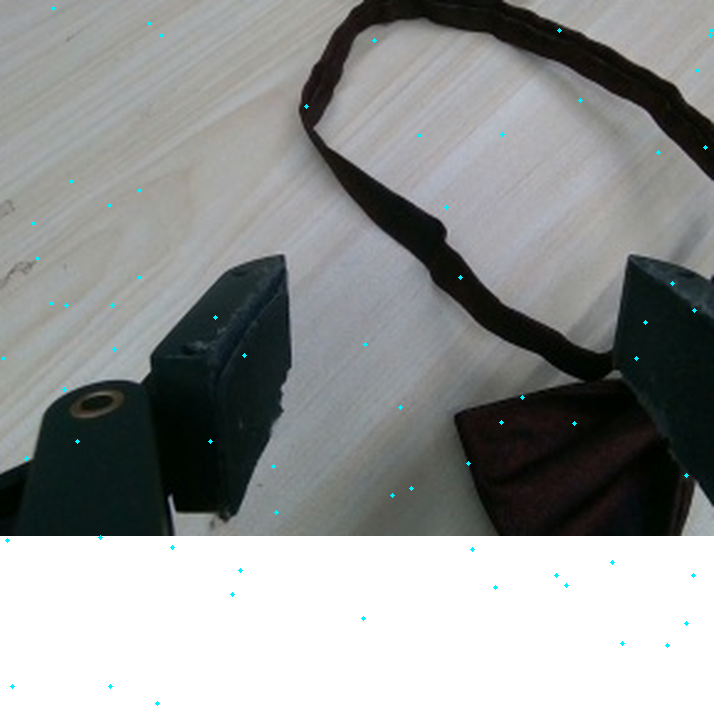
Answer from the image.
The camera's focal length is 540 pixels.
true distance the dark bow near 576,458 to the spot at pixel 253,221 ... 11.8 cm.
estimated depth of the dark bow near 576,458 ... 12.6 cm.
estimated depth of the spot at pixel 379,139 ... 18.5 cm.
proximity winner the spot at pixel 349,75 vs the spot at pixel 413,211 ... The spot at pixel 413,211.
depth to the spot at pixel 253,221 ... 17.8 cm.
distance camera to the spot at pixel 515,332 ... 14.9 cm.
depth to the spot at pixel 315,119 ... 19.1 cm.
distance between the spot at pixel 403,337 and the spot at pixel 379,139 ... 7.2 cm.
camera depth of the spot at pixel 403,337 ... 15.5 cm.
